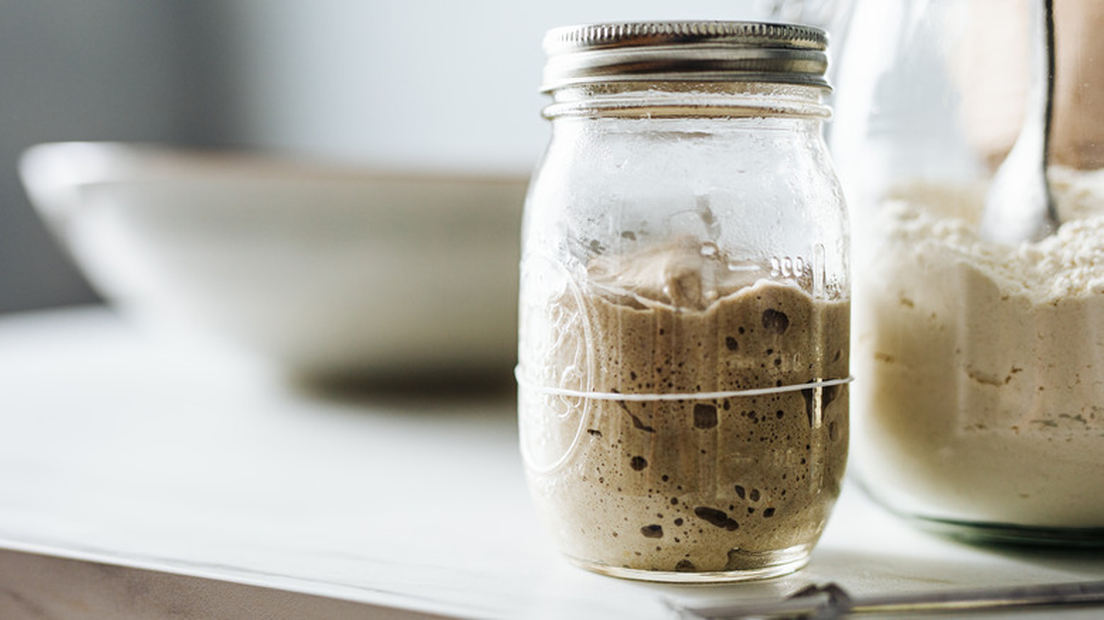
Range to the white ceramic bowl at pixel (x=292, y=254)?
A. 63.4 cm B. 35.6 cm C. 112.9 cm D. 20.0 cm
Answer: A
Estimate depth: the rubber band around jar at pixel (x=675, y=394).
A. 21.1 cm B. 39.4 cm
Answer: B
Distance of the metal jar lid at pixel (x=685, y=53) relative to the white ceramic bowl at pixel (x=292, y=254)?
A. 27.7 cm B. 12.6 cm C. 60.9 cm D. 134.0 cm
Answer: A
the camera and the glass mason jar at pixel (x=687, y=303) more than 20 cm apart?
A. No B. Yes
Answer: B
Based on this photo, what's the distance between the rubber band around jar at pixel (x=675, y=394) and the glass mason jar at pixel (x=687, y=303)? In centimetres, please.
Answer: 2.2 cm
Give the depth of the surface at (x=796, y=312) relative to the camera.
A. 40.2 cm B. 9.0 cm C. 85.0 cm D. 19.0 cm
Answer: A
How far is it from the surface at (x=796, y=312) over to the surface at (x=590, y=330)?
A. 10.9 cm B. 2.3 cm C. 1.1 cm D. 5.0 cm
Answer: D
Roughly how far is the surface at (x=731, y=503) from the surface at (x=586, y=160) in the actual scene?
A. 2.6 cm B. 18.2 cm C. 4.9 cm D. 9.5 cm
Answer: D
